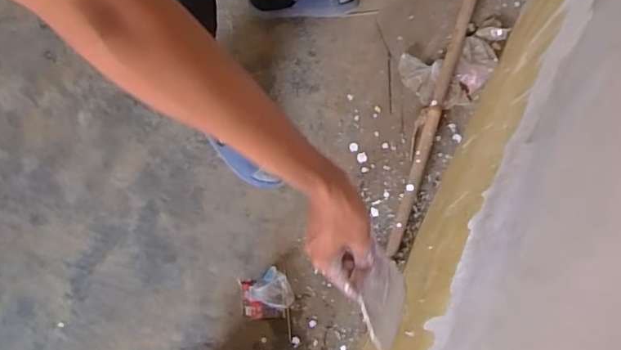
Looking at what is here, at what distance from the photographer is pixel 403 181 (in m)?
1.235

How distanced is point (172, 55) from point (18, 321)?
105.0 cm

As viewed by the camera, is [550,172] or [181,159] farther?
[181,159]

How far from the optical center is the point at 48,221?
121.7 cm

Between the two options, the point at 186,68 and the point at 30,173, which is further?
the point at 30,173

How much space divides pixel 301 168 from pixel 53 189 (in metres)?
0.984

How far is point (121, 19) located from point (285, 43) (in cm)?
99.0

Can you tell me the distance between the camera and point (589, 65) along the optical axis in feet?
1.923

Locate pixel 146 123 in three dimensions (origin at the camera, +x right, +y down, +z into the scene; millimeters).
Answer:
(-419, -133, 1300)

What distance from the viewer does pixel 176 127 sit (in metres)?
1.299

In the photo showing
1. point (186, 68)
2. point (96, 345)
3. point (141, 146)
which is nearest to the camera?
point (186, 68)

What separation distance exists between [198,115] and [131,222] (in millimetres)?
899

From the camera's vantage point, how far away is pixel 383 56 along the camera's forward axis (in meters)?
1.324

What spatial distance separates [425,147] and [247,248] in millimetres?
490

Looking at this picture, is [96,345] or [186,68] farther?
[96,345]

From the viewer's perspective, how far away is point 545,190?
1.682 feet

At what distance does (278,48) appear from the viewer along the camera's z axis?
51.38 inches

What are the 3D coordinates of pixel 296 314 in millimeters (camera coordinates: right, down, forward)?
(-33, 324, 1173)

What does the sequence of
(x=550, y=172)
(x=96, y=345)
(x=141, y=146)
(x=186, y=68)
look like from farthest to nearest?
1. (x=141, y=146)
2. (x=96, y=345)
3. (x=550, y=172)
4. (x=186, y=68)

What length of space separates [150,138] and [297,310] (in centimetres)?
56.2

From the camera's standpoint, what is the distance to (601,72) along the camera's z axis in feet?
1.754

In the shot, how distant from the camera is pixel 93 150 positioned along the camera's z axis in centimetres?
126.3

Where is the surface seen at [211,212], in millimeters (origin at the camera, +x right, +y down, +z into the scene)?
(-240, 90, 1223)
